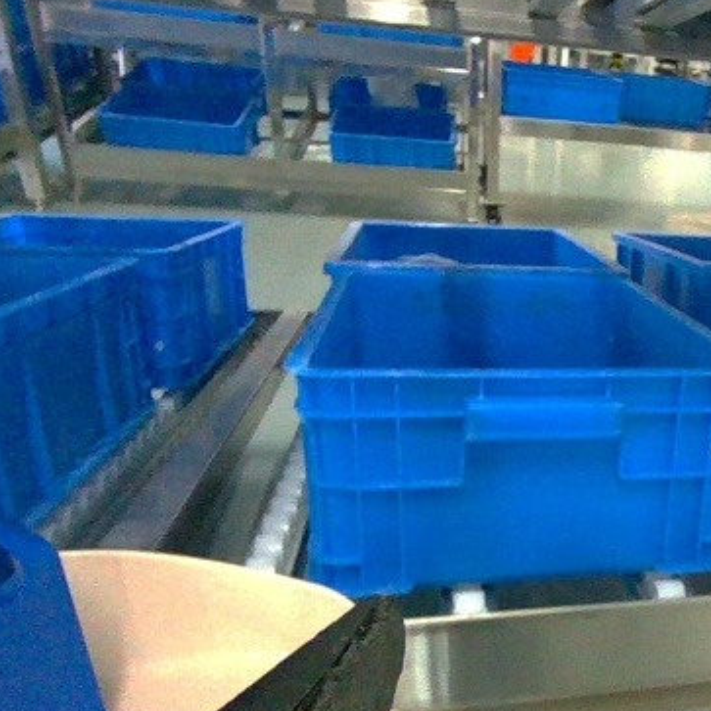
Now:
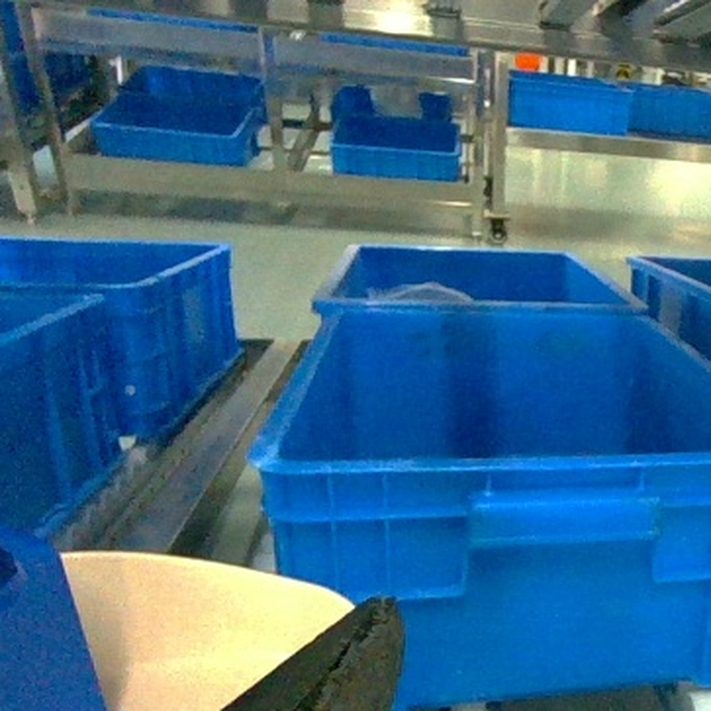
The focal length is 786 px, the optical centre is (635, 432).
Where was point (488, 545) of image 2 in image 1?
[482, 440]
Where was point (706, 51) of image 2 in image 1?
[684, 40]
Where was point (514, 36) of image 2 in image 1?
[504, 25]
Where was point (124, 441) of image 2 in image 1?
[154, 392]
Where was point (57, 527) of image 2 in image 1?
[105, 458]
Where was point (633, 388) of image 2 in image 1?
[614, 343]
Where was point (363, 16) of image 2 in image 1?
[364, 7]
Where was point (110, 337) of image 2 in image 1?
[143, 296]
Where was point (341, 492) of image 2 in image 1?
[361, 394]
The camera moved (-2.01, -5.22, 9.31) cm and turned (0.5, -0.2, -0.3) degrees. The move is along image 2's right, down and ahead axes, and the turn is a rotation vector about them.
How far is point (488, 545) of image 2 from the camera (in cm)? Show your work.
In image 1: (482, 440)
Lens distortion: small
With the camera's turn undone = (482, 440) rotated by (-0.5, 0.2, 0.3) degrees = (485, 446)
Disparity in y = 446 − 545 = -99 px
Pixels from centre = 446 − 432 = 14 px
Depth = (focal length × move down − pixels from centre × move ahead) ÷ disparity = (786 × (-5.22) − 14 × 9.31) ÷ (-99) = (-4102.92 − 130.34) ÷ (-99) = -4233.26 ÷ (-99) = 42.8 cm
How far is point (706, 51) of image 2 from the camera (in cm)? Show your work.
In image 1: (684, 40)
Lens distortion: small
With the camera's turn undone = (684, 40) rotated by (-0.5, 0.2, 0.3) degrees = (689, 49)
Disparity in x = 689 − 706 = -17 px
Pixels from centre = 689 − 635 = 54 px
Depth = (focal length × move right − pixels from centre × move ahead) ÷ disparity = (786 × (-2.01) − 54 × 9.31) ÷ (-17) = (-1579.86 − 502.74) ÷ (-17) = -2082.6 ÷ (-17) = 122.5 cm
